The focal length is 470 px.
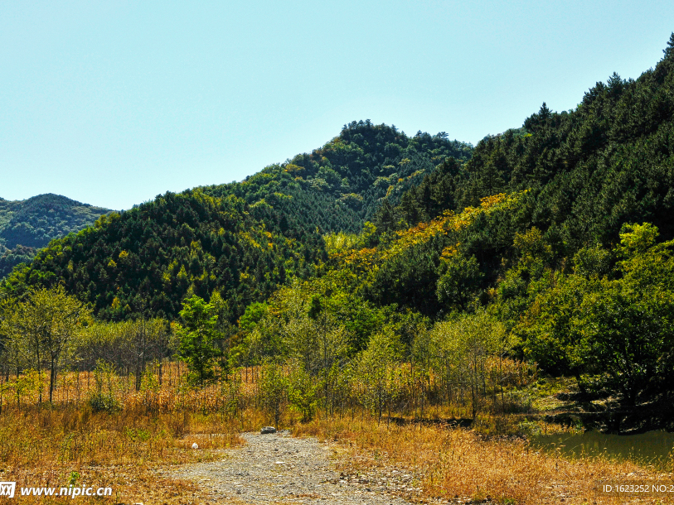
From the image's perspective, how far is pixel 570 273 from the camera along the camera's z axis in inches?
2799

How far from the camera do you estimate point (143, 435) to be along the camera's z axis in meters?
27.3

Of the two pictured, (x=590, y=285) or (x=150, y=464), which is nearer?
(x=150, y=464)

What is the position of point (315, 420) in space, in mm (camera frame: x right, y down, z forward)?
(-1910, 15434, 43225)

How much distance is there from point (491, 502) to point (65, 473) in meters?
15.8

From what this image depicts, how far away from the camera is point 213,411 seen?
47.1m

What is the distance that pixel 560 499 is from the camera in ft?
56.5

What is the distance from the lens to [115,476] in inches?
735

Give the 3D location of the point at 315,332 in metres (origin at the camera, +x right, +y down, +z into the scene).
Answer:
(-2.36, 9.09, 53.42)

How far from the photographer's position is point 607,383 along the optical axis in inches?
1787

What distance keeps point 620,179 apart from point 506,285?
2371cm

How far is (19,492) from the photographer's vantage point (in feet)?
50.2

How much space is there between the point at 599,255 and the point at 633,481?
48059mm

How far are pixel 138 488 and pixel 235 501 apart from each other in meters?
3.58

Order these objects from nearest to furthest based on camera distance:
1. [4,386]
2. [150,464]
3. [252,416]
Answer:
[150,464]
[4,386]
[252,416]

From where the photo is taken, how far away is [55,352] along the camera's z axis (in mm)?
48064

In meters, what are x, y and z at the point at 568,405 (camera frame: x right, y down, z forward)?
(26.59, 17.56, 52.43)

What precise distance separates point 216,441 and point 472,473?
18678 mm

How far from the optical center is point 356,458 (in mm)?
25334

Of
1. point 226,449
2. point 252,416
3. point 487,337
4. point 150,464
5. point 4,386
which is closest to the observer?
point 150,464

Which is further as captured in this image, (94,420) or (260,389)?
(260,389)

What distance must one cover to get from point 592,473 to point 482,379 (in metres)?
34.8

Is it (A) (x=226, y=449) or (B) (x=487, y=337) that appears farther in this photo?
(B) (x=487, y=337)
